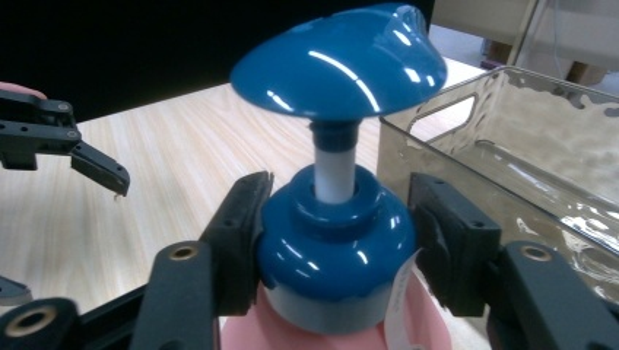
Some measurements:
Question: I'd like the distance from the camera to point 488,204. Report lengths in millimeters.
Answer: 163 millimeters.

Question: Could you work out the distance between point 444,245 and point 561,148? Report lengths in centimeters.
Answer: Close to 26.3 centimeters.

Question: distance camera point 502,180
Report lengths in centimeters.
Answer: I'd estimate 27.3 centimeters.

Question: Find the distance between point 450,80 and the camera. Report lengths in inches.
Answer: Somewhere near 17.4 inches.

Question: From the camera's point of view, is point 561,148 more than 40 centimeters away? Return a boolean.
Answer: False

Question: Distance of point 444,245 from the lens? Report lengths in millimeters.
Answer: Approximately 73 millimeters.

